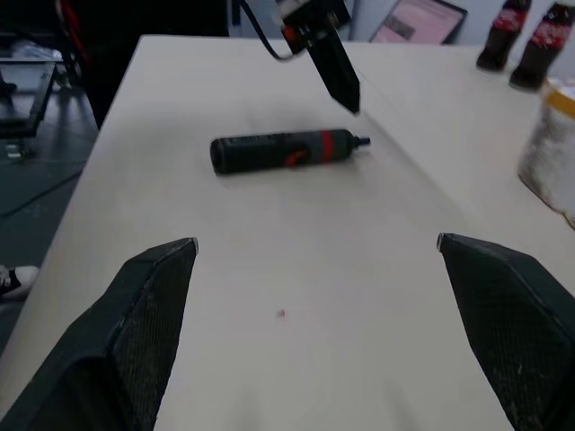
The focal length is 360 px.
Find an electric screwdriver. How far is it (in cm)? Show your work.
Pixel: (282, 150)
Edge pixels: (288, 133), (292, 166)
Size in the image = sqrt((292 - 288)^2 + (166 - 133)^2) = 33 px
True size: about 3.4 cm
Depth = focal length * true size / size in the image = 360 * 3.4 / 33 = 37.1 cm
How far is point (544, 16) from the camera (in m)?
0.570
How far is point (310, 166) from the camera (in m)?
0.375
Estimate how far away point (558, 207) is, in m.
0.353
